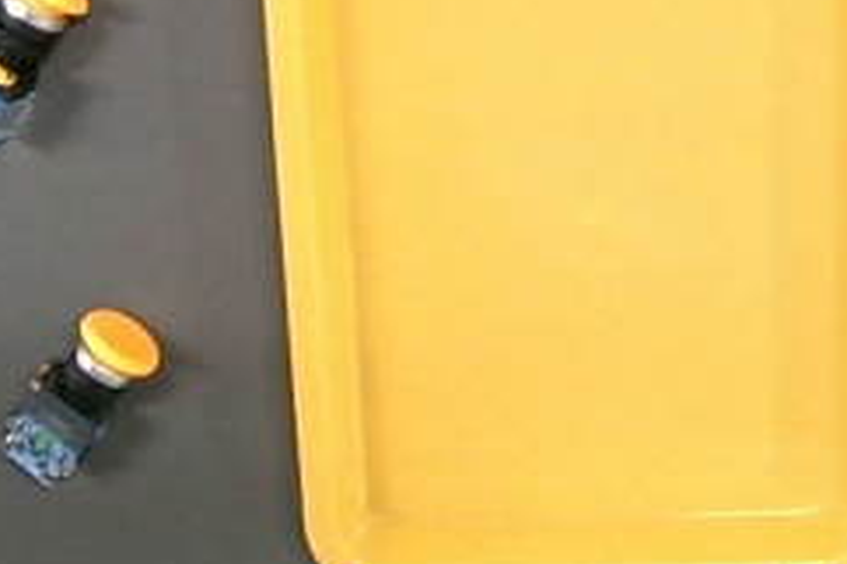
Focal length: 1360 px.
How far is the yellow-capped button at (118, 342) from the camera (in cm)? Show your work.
Actual span ~ 3.8 cm
Endpoints: (89, 313), (148, 372)
Span in the image = sqrt((148 - 89)**2 + (372 - 313)**2) = 83 px
Distance from the camera = focal length * actual span / span in the image = 1360 * 3.8 / 83 = 62.3 cm
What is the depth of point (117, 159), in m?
0.616
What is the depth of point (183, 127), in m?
0.612
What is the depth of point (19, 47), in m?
0.582
